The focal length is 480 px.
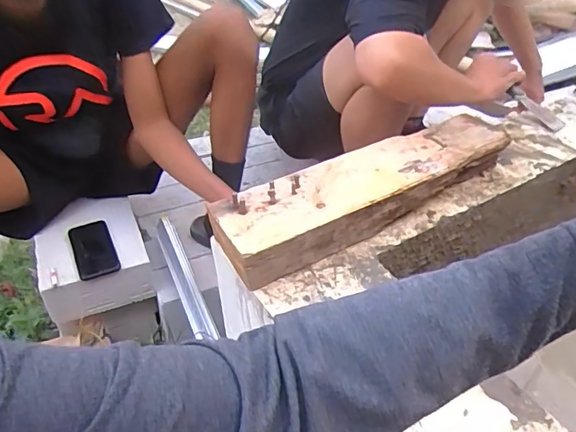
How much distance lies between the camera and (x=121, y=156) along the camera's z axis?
1.033m

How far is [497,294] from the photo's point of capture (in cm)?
28.1

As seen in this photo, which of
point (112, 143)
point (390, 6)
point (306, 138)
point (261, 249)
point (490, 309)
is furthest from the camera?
point (306, 138)

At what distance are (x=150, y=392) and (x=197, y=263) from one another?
2.963 ft

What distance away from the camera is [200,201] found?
134.2 centimetres

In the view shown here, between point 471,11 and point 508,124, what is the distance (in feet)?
1.613

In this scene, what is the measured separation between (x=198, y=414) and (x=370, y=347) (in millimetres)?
107

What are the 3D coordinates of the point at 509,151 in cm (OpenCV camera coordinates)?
(39.8, -11.5, 86.0)

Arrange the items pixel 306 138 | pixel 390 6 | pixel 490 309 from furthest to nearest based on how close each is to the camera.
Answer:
1. pixel 306 138
2. pixel 390 6
3. pixel 490 309

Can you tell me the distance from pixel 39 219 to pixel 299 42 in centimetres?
71.5

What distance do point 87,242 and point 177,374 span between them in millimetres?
846

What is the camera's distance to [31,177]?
1008 mm

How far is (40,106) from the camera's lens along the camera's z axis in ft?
3.089

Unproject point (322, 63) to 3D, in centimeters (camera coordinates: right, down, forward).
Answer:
(7.7, -34.5, 107.7)

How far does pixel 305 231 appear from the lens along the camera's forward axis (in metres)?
0.596

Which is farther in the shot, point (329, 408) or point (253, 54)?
point (253, 54)

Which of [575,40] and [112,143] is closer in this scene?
[112,143]

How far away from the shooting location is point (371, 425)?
11.56 inches

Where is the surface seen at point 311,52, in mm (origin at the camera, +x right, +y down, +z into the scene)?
(55, -383, 1116)

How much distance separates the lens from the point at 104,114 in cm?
98.7

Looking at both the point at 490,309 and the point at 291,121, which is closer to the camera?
the point at 490,309

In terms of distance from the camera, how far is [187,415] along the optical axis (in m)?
0.253

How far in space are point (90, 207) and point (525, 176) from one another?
0.909 m
